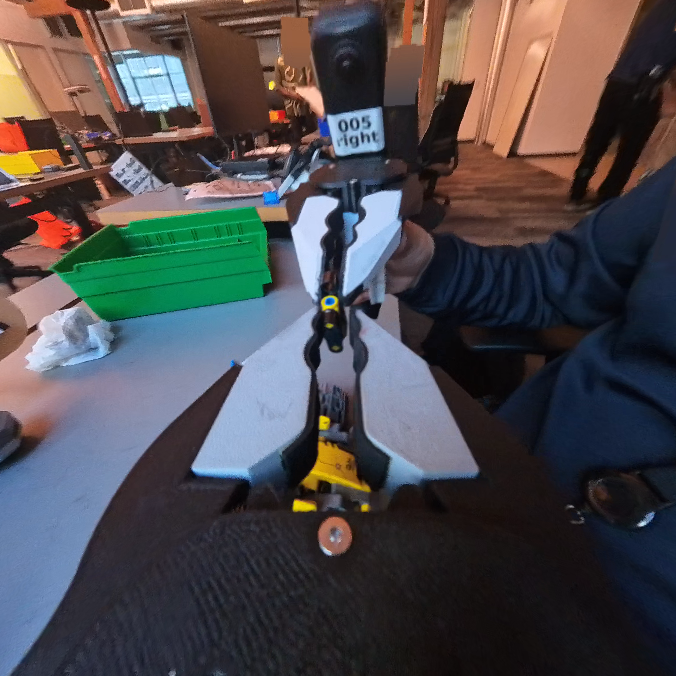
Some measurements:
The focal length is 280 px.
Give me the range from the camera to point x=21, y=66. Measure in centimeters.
460.5 cm

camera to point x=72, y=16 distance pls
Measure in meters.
4.896 m

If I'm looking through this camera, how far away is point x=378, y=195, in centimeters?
18.5 cm

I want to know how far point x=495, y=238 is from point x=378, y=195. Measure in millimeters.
2536 mm

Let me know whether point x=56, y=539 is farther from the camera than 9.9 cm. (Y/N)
Y

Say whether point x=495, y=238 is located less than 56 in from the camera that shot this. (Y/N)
N

